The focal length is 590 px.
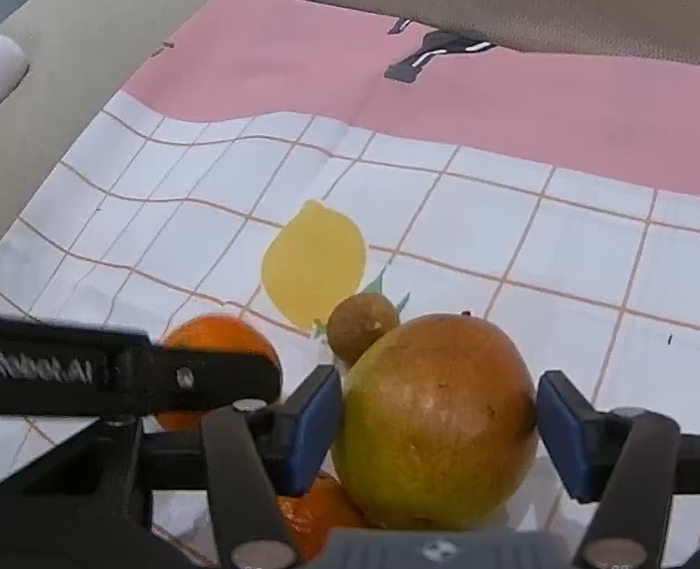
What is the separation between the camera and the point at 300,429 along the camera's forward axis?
0.11 m

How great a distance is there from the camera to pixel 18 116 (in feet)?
1.28

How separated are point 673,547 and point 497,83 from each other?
0.25 metres

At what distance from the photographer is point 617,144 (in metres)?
0.26

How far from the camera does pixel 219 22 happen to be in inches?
17.12

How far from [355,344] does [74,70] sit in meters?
0.35

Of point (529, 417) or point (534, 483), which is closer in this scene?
point (529, 417)

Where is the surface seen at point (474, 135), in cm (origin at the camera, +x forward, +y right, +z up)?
(28.6, 6.0, 7.3)

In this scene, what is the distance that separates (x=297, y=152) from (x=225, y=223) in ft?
0.17

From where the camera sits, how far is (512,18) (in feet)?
1.16

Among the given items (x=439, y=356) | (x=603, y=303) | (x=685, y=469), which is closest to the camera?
(x=685, y=469)

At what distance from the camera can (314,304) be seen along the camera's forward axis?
9.87 inches

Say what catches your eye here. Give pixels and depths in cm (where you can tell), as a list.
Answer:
- mango (439, 423): 11.3 cm
- checked cloth (691, 279): 20.4 cm
- kiwi (363, 323)

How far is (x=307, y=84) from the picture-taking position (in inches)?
14.13

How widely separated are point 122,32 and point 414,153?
29.4 cm

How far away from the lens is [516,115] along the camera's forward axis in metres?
0.29

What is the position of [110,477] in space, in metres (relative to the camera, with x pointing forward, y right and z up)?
(0.078, -0.035, -0.027)

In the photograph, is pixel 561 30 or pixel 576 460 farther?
pixel 561 30
